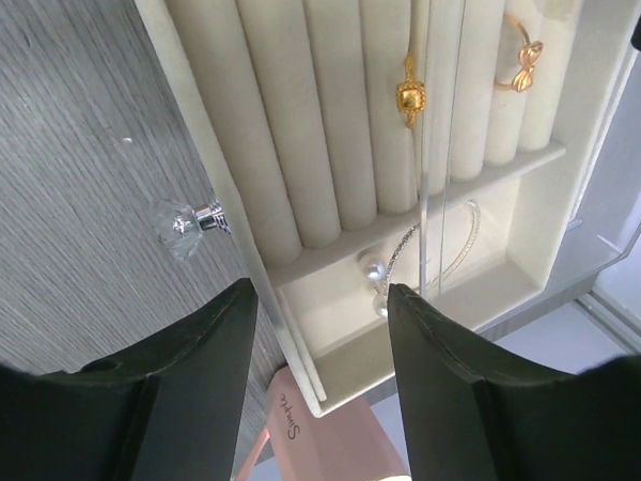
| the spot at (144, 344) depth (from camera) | 8.8cm |
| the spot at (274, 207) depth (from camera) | 13.5cm |
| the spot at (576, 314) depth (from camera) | 54.9cm |
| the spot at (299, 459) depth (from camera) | 28.0cm |
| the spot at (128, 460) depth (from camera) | 6.1cm |
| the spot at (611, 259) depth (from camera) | 49.2cm |
